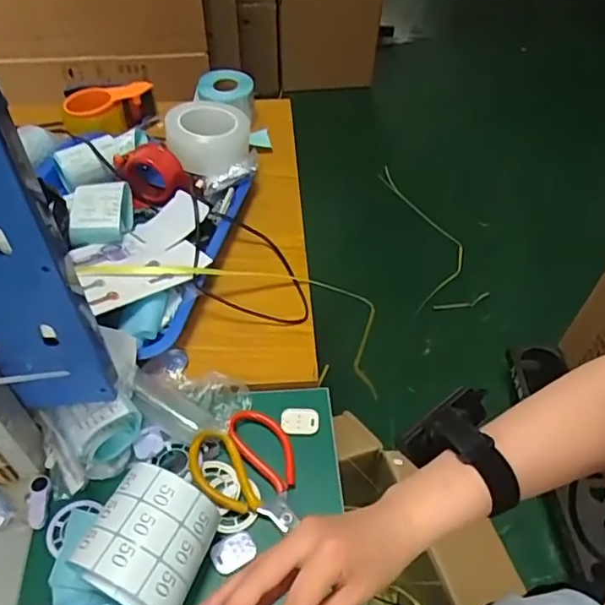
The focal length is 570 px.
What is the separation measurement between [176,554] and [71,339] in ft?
0.658

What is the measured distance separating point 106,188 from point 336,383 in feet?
3.164

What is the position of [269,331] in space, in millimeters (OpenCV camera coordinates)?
(-39, 35, 690)

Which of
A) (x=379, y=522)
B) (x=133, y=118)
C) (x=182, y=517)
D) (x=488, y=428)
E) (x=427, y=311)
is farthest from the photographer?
(x=427, y=311)

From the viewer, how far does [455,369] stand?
1.752 metres

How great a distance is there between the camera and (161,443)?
596 millimetres

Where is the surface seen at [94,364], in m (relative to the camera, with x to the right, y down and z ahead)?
(-0.189, 0.057, 0.520)

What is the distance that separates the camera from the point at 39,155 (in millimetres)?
838

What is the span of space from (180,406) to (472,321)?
4.260 ft

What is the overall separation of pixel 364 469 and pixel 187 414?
43.2cm

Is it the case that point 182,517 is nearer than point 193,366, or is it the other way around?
point 182,517

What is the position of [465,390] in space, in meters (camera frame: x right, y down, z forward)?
(0.126, 0.069, 0.445)

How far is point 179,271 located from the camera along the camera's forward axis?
681mm

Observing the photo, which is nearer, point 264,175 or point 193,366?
point 193,366

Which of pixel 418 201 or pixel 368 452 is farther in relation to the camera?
pixel 418 201

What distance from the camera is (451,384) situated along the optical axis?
1750mm

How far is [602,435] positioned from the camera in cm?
37.8

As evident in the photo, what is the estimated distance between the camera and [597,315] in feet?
3.985

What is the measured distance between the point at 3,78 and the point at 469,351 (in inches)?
73.45

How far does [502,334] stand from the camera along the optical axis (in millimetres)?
1769

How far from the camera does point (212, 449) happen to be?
0.597 metres

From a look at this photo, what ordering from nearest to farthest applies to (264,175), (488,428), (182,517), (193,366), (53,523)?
(488,428) → (182,517) → (53,523) → (193,366) → (264,175)

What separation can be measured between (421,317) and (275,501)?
121.3 cm
